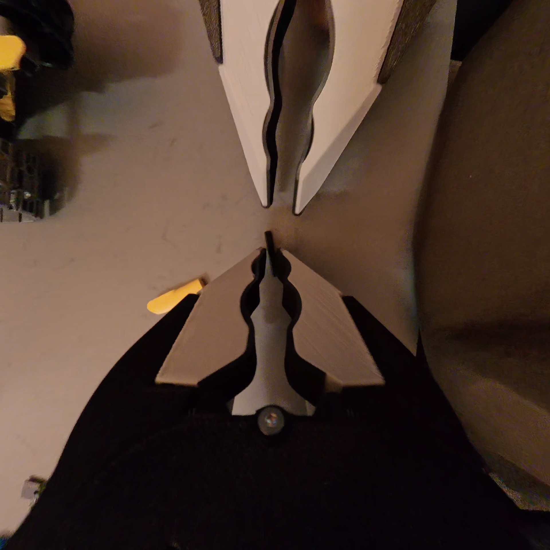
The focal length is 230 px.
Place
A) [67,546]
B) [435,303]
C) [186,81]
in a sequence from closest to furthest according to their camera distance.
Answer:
[67,546] → [435,303] → [186,81]

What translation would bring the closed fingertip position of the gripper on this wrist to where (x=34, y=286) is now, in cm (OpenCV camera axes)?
(-16.8, 2.2, 0.8)

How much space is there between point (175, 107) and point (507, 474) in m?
0.305

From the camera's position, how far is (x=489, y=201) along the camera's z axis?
11.3 centimetres

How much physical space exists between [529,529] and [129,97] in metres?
0.504

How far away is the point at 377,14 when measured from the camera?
78 millimetres

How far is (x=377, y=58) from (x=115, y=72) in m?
0.179

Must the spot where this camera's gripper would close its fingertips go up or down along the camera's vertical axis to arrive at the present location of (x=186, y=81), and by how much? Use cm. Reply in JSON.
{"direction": "up", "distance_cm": 12.0}

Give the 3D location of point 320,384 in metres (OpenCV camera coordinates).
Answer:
(0.013, 0.032, 0.068)

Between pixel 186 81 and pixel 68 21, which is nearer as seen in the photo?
pixel 68 21

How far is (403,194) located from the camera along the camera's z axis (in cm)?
15.8

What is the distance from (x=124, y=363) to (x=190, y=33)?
0.215 metres

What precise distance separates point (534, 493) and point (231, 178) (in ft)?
0.840

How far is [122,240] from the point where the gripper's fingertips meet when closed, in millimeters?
107

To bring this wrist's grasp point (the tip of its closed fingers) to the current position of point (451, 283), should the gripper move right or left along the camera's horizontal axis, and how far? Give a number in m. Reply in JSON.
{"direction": "right", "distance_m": 0.092}

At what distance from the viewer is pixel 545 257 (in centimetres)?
9.3

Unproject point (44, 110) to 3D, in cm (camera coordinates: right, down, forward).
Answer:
(-16.1, -11.5, 16.2)

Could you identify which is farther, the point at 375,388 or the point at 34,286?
the point at 34,286

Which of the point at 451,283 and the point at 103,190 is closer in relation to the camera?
the point at 451,283

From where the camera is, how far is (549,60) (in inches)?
4.18

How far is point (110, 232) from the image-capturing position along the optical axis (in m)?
0.161

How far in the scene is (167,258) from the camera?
0.526 feet

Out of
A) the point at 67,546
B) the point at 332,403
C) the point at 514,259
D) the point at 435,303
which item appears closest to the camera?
the point at 67,546

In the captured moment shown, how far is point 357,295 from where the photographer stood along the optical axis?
0.158 m

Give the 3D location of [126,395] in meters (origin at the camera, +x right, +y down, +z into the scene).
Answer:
(-0.039, 0.032, 0.061)

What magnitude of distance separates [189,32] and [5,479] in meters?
0.335

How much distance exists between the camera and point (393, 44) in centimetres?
8.1
